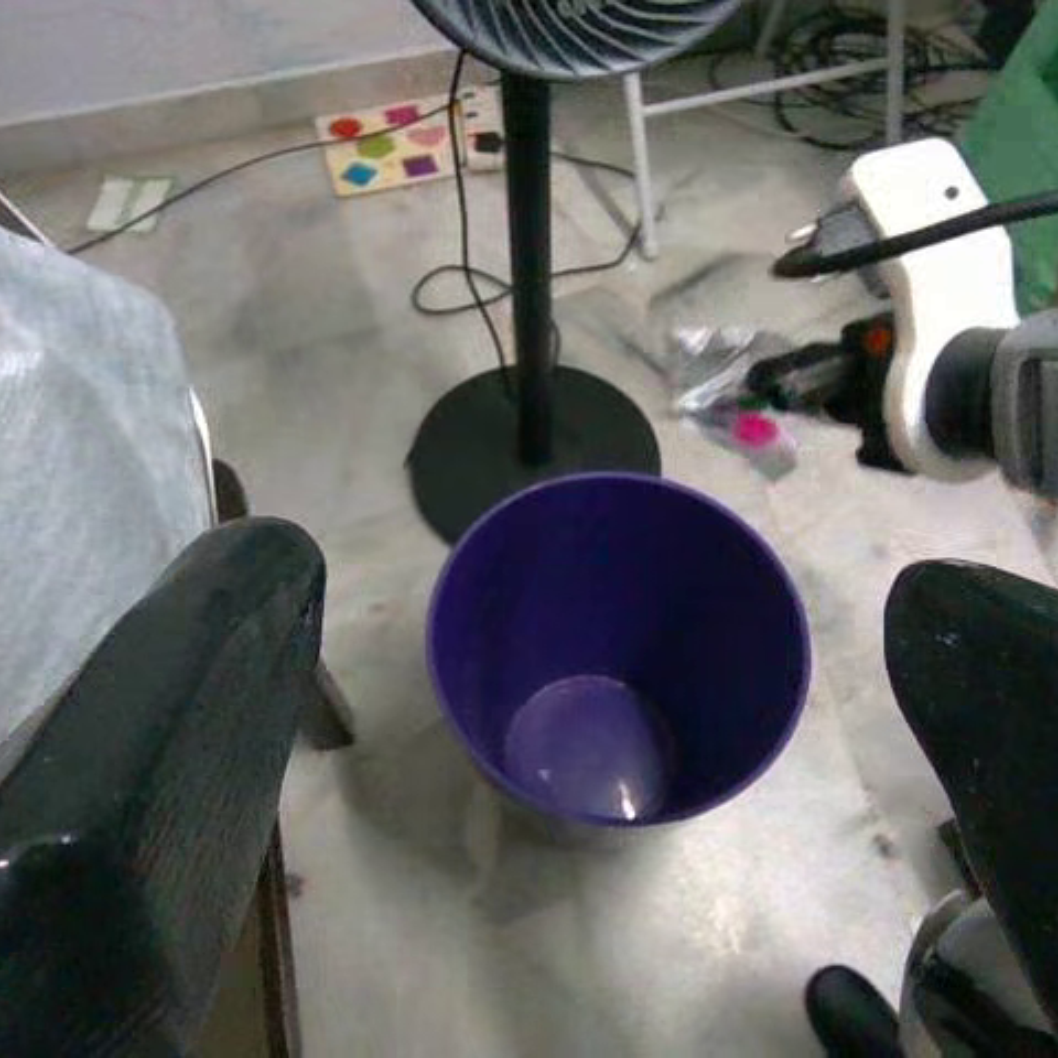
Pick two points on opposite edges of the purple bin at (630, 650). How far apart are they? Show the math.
Real size ≈ 26.7 cm
Edges: (428, 650), (810, 650)
Size in pixels = 810 − 428 = 382 px
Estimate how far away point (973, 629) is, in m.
0.085
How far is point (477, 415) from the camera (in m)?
1.030
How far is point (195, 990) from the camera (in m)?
0.071
